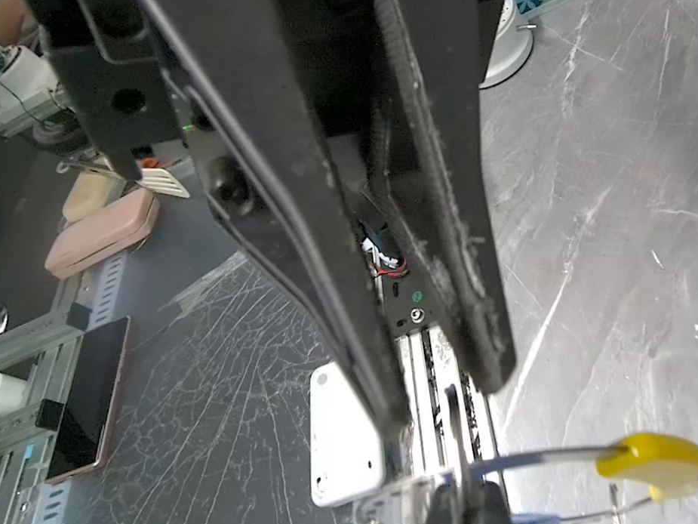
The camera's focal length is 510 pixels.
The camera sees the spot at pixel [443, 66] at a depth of 0.091m.
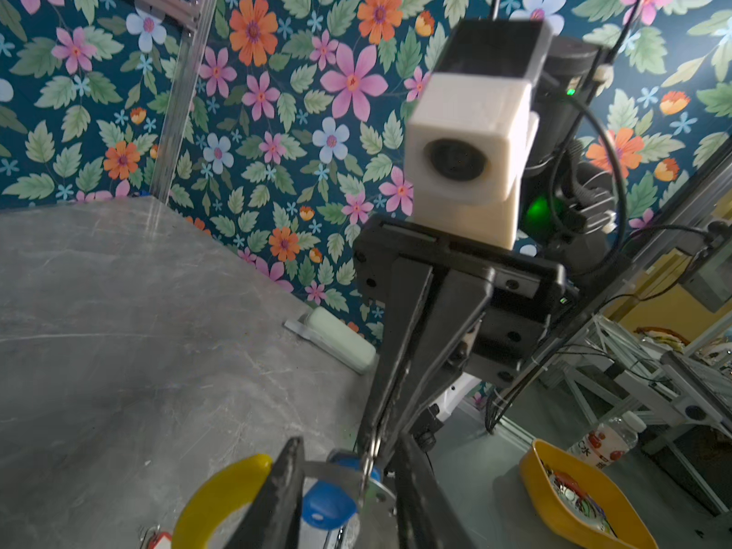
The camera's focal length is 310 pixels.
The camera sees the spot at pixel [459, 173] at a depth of 0.103m.
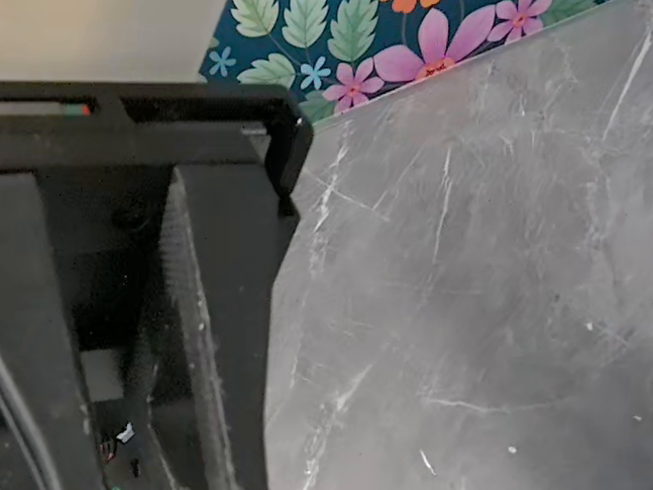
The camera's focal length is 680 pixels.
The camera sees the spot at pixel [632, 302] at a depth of 0.527m.
